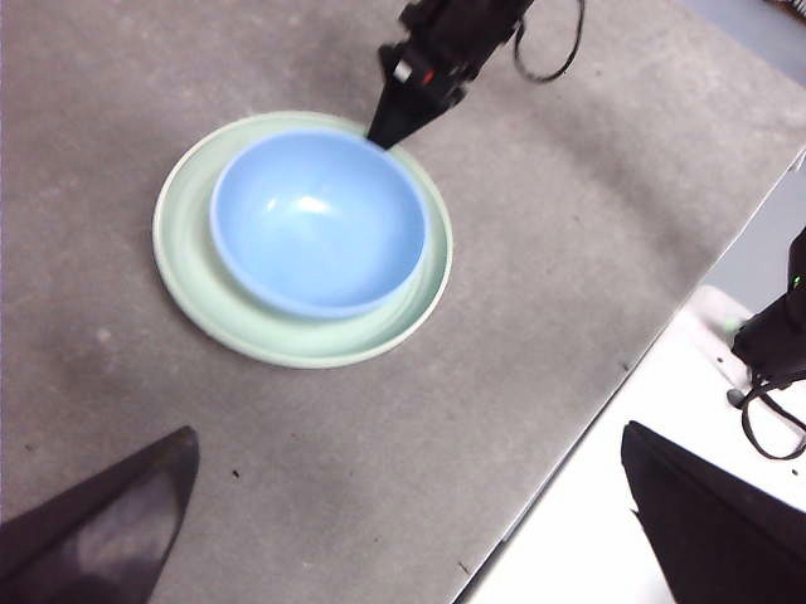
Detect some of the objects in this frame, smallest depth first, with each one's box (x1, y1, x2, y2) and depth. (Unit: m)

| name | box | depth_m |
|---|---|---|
| light green plate | [154, 112, 452, 367] | 0.411 |
| blue bowl | [210, 130, 427, 318] | 0.460 |

